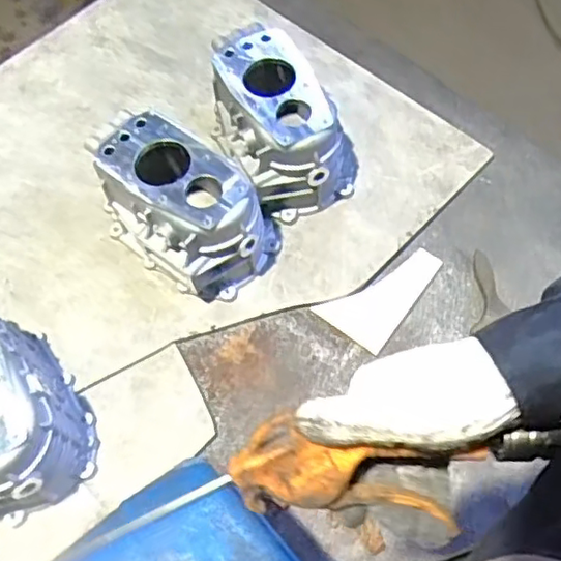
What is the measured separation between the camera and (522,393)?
32.4cm

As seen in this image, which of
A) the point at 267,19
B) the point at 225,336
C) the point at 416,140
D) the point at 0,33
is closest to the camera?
the point at 225,336

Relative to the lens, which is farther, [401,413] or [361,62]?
[361,62]

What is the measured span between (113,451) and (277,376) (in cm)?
24.2

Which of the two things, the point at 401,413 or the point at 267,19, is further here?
the point at 267,19

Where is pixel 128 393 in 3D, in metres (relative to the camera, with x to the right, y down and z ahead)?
(-0.211, 0.159, 0.948)

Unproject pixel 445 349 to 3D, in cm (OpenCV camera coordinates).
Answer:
(9.1, 3.8, 36.2)

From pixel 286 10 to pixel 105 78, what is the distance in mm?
363

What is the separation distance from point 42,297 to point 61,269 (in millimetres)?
52

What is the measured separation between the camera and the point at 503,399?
0.326 meters

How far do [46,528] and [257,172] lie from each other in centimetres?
55.8

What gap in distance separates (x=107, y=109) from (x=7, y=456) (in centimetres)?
64.9

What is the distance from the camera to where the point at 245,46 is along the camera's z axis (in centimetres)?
101.8

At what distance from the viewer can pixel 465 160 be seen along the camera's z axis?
1.076m

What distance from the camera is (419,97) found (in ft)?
3.762

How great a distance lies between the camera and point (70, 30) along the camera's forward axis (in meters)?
1.274

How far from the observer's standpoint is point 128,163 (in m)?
0.929

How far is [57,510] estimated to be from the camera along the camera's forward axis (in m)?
0.886

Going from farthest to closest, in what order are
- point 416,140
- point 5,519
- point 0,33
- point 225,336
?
point 0,33
point 416,140
point 225,336
point 5,519

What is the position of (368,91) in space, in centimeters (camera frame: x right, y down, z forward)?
(15.3, -32.6, 115.6)

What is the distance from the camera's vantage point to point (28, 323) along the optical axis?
101.0cm

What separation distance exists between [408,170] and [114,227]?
0.474 meters

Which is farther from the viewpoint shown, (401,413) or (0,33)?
(0,33)
